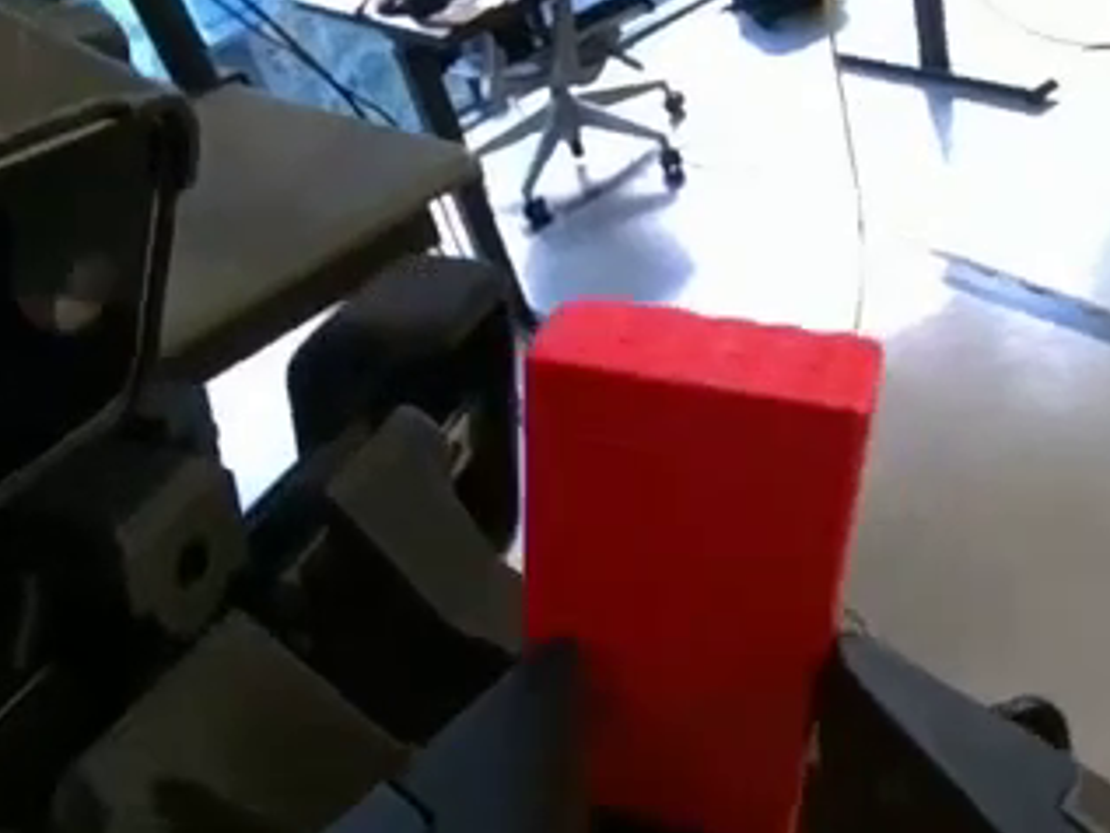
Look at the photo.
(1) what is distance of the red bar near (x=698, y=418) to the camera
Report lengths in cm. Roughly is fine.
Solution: 9
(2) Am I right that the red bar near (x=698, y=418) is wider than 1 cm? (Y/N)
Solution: Y
